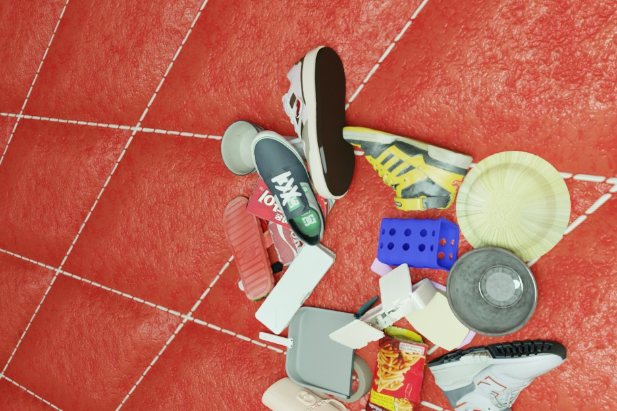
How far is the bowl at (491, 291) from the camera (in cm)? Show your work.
Edge pixels: (446, 292), (537, 292)
True size parallel to the image plane ~ 15.0 cm
Size in the image = 537 - 446 = 91 px
Focal length ~ 600 px
Distance from the camera = focal length * true size / size in the image = 600 * 15.0 / 91 = 98.9 cm
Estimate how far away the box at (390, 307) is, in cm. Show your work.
Edge pixels: (336, 342), (426, 279)
True size parallel to the image plane ~ 18.3 cm
Size in the image = sqrt((426 - 336)**2 + (342 - 279)**2) = 110 px
Distance from the camera = focal length * true size / size in the image = 600 * 18.3 / 110 = 99.8 cm
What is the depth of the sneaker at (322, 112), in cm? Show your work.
Edge pixels: (314, 48), (332, 198)
True size parallel to the image plane ~ 28.6 cm
Size in the image = sqrt((332 - 314)**2 + (198 - 48)**2) = 151 px
Distance from the camera = focal length * true size / size in the image = 600 * 28.6 / 151 = 113.6 cm
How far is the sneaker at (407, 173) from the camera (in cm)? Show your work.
Edge pixels: (343, 129), (470, 167)
True size parallel to the image plane ~ 23.4 cm
Size in the image = sqrt((470 - 343)**2 + (167 - 129)**2) = 133 px
Distance from the camera = focal length * true size / size in the image = 600 * 23.4 / 133 = 105.6 cm
